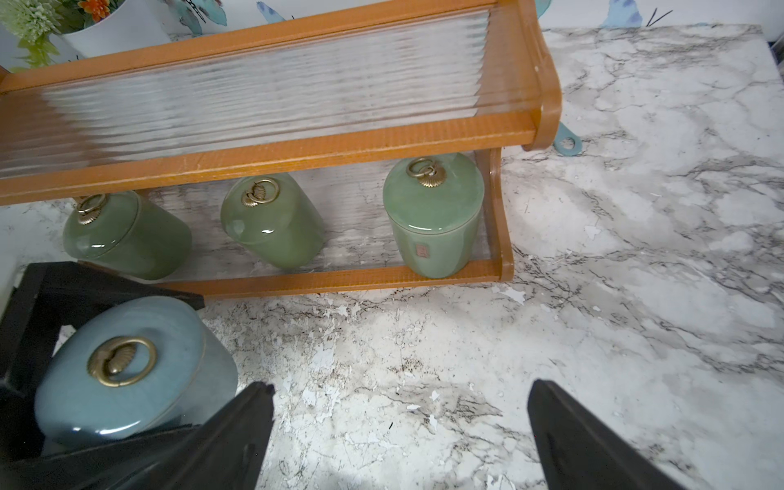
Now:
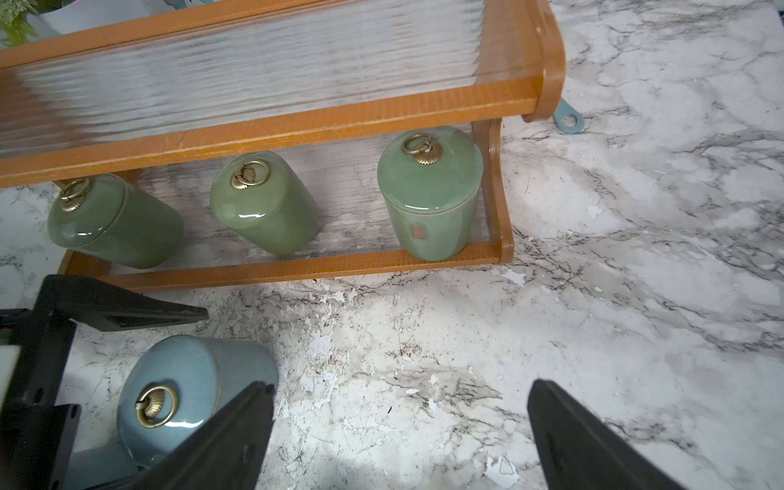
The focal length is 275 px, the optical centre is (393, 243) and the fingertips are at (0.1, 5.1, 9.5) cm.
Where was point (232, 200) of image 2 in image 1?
[242, 216]
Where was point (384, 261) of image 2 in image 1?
[387, 277]
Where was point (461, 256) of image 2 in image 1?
[462, 273]
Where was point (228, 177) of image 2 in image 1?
[239, 194]
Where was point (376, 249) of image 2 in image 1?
[380, 265]
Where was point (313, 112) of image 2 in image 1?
[324, 138]
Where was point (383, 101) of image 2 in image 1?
[391, 130]
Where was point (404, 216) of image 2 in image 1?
[408, 236]
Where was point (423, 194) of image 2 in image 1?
[426, 215]
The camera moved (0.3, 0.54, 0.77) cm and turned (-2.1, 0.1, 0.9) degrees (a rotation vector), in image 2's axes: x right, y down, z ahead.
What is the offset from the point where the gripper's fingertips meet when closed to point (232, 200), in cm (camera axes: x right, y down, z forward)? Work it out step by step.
Same point in image 1: (242, 216)
Lens distortion: small
Without the rotation = (242, 216) rotated by (2.1, -0.1, -0.9) degrees = (240, 208)
Shift in x = 240 - 232 = 8 px, too small to triangulate
Estimated depth ≈ 22.5 cm
Right of the camera ≈ -13.2 cm
Down from the camera ≈ -3.3 cm
From the fingertips = (right, down, depth) - fingertips = (-13.2, -3.3, 22.5) - (0.1, 5.1, 9.5) = (-13.3, -8.4, 13.0) cm
Between the fingers? no
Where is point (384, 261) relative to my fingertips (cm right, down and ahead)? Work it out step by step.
Same point in image 1: (387, 277)
Lens distortion: small
Without the rotation = (387, 277) rotated by (2.1, -0.1, -0.9) degrees = (387, 267)
Shift in y = 267 - 261 = 6 px, too small to triangulate
Estimated depth ≈ 27.0 cm
Right of the camera = (x - centre x) × depth / focal length = (384 - 393) × 27.0 / 275 = -0.9 cm
Down from the camera = (y - centre y) × depth / focal length = (261 - 243) × 27.0 / 275 = 1.8 cm
From the fingertips = (right, down, depth) - fingertips = (-0.9, 1.8, 27.0) - (0.1, 5.1, 9.5) = (-1.0, -3.3, 17.5) cm
Between the fingers? no
